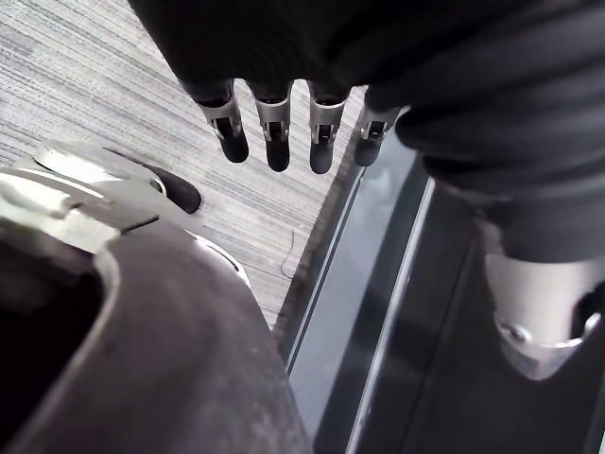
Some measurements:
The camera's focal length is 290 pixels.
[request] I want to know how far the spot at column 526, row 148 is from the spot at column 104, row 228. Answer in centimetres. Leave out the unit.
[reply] 12.7
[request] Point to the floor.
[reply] column 95, row 85
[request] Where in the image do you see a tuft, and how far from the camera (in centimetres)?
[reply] No tuft visible.
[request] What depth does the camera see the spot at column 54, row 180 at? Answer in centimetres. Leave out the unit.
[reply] 14.8
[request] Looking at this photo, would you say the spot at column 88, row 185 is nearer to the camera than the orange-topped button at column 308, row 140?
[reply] No orange-topped button in this image.
